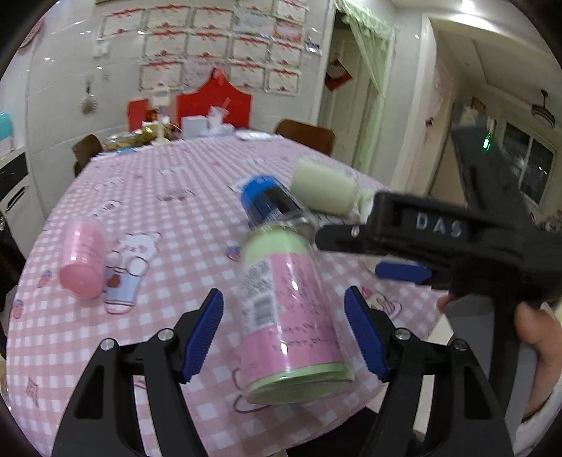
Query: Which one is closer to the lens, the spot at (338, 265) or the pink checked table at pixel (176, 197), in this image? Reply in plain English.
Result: Of the spot at (338, 265) and the pink checked table at pixel (176, 197), nearest the camera position is the spot at (338, 265).
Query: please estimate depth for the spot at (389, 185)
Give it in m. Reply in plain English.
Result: The estimated depth of the spot at (389, 185) from the camera is 2.16 metres.
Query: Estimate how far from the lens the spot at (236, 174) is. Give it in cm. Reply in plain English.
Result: Looking through the camera, the spot at (236, 174) is about 47 centimetres away.
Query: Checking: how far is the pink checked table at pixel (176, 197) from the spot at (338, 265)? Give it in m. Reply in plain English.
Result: The distance of the pink checked table at pixel (176, 197) from the spot at (338, 265) is about 0.29 metres.
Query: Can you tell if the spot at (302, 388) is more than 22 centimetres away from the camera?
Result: No
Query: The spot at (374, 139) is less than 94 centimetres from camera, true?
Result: No
